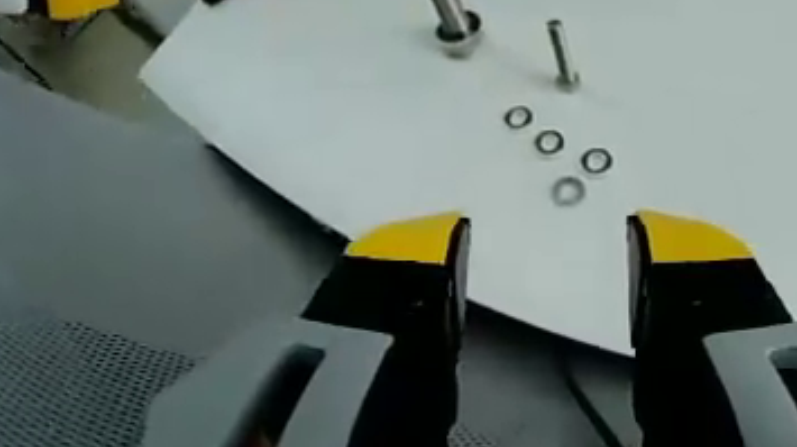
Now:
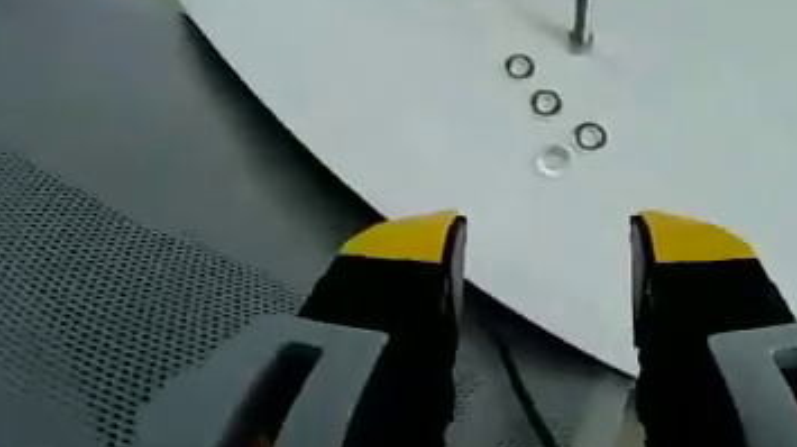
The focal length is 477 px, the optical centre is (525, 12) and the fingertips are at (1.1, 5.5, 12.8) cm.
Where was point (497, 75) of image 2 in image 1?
[498, 129]
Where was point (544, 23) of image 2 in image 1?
[533, 74]
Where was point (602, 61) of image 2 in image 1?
[594, 94]
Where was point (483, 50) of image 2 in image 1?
[481, 111]
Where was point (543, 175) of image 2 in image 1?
[559, 207]
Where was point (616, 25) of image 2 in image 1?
[598, 62]
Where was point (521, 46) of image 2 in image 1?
[517, 99]
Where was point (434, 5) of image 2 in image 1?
[427, 83]
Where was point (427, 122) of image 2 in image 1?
[443, 185]
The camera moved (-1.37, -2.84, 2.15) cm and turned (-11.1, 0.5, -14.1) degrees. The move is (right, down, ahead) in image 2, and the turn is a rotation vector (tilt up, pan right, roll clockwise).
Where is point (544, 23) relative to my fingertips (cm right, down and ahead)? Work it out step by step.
Same point in image 1: (533, 74)
Lens distortion: small
With the camera's turn undone = (533, 74) rotated by (11.1, -0.5, 14.1) degrees = (525, -18)
Disparity in y = -18 − 23 = -41 px
Pixels from centre = -18 − 12 = -30 px
Depth = (focal length × move down − pixels from centre × move ahead) ÷ disparity = (477 × (-2.84) − (-30) × 2.15) ÷ (-41) = (-1354.68 − (-64.5)) ÷ (-41) = -1290.18 ÷ (-41) = 31.5 cm
Right of the camera = (x − centre x) × depth ÷ focal length = (544 − 525) × 31.5 ÷ 477 = 1.3 cm
Down from the camera = (y − centre y) × depth ÷ focal length = (23 − 12) × 31.5 ÷ 477 = 0.7 cm
From the fingertips = (right, down, depth) − fingertips = (1.3, 0.7, 31.5) − (1.1, 5.5, 12.8) = (0.2, -4.8, 18.7) cm
Is that point where the fingertips would close? no
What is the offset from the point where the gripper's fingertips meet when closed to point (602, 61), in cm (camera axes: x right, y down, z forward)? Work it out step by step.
Same point in image 1: (594, 94)
Lens distortion: small
With the camera's turn undone = (594, 94) rotated by (11.1, -0.5, 14.1) degrees = (578, 15)
Disparity in y = 15 − 61 = -46 px
Pixels from centre = 15 − 12 = 3 px
Depth = (focal length × move down − pixels from centre × move ahead) ÷ disparity = (477 × (-2.84) − 3 × 2.15) ÷ (-46) = (-1354.68 − 6.45) ÷ (-46) = -1361.13 ÷ (-46) = 29.6 cm
Right of the camera = (x − centre x) × depth ÷ focal length = (602 − 525) × 29.6 ÷ 477 = 4.8 cm
Down from the camera = (y − centre y) × depth ÷ focal length = (61 − 12) × 29.6 ÷ 477 = 3.0 cm
From the fingertips = (right, down, depth) − fingertips = (4.8, 3.0, 29.6) − (1.1, 5.5, 12.8) = (3.7, -2.5, 16.8) cm
Is that point where the fingertips would close? no
